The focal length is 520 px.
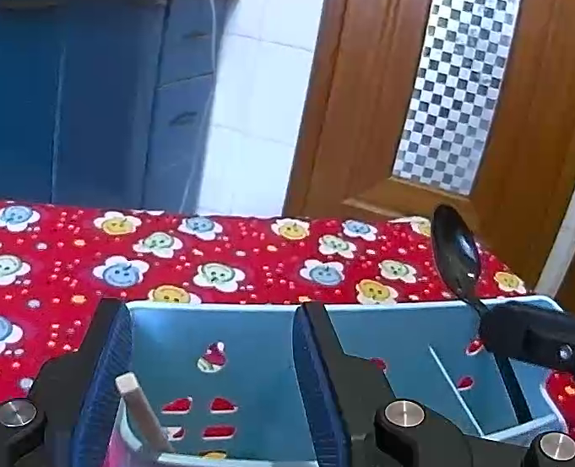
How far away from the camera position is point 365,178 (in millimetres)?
1589

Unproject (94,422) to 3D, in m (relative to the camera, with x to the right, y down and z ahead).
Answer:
(-0.032, 0.034, 0.082)

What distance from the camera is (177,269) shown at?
387mm

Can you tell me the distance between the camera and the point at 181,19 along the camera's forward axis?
1.204 m

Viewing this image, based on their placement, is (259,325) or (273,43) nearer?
(259,325)

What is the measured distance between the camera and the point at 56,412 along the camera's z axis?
0.254 ft

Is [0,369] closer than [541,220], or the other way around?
[0,369]

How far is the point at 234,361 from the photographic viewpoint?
0.608 feet

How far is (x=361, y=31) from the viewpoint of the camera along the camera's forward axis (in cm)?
141.7

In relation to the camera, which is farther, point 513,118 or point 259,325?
point 513,118

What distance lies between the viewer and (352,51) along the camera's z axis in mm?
1449

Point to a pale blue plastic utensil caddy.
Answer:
[229, 453]

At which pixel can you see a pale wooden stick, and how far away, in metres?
(144, 411), 0.115 metres

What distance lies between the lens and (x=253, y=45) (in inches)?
59.47

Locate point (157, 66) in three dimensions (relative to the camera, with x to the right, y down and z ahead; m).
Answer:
(-0.308, -0.400, 1.178)

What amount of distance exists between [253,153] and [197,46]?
415 mm

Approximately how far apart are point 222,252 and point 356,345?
0.244 metres

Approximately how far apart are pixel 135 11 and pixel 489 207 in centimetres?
114.5

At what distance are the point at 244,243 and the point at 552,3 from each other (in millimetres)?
1302
